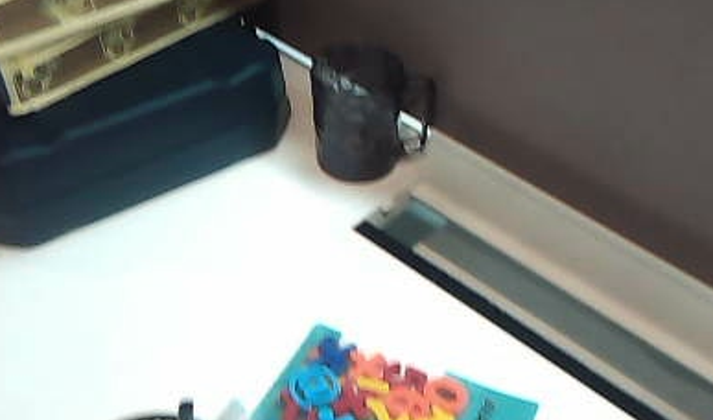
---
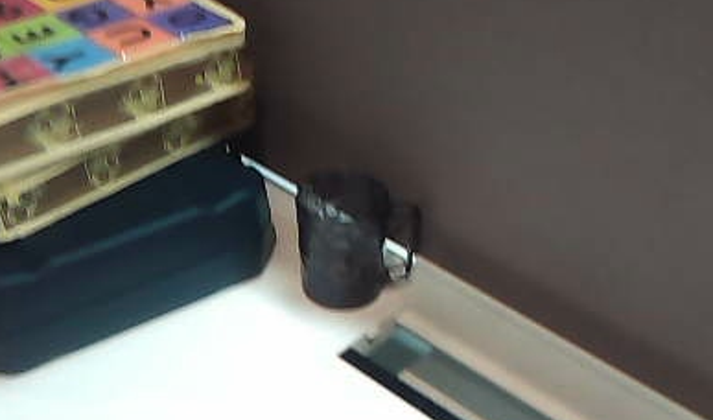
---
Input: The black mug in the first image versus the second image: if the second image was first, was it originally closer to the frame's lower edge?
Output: yes
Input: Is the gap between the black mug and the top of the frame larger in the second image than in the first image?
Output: yes
